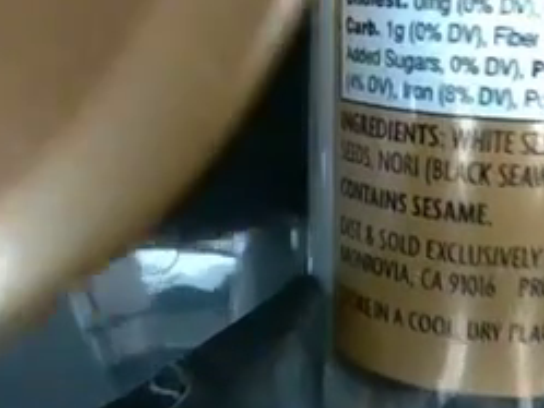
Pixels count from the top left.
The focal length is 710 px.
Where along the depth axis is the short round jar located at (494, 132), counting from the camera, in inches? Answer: 3.2
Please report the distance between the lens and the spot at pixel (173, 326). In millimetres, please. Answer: 152
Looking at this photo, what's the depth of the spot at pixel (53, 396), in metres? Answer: 0.158
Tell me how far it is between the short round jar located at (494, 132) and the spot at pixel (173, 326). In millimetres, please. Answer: 91
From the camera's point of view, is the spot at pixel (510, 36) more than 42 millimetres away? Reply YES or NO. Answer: YES
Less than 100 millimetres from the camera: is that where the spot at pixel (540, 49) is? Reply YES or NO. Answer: YES
